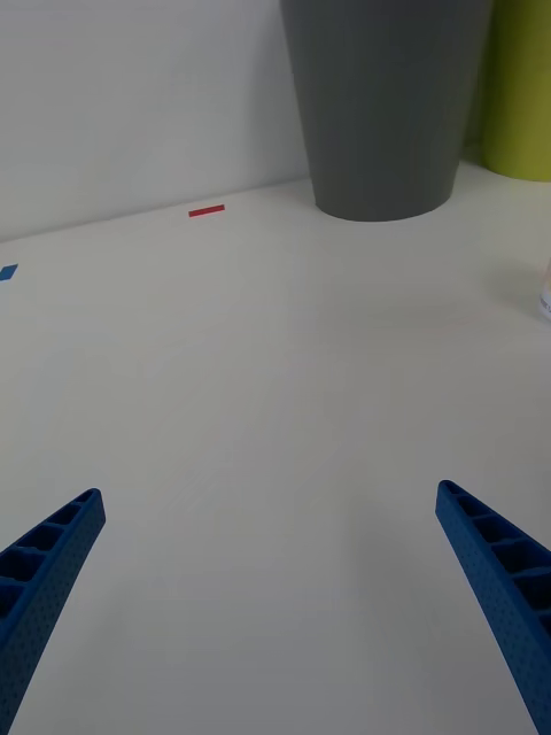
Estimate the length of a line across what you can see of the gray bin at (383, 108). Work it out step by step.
Actual span ≈ 16.3 cm
Edge pixels: (300, 110), (468, 110)
Span in pixels = 468 − 300 = 168 px
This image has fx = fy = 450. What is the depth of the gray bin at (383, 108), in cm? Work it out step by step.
Distance from the camera = focal length × actual span / span in pixels = 450 × 16.3 / 168 = 43.7 cm
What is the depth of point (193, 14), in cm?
47.8
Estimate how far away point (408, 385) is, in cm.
29.0
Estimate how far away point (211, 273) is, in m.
0.446
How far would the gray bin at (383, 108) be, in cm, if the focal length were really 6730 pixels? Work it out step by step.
Distance from the camera = focal length × actual span / span in pixels = 6730 × 16.3 / 168 = 653.0 cm
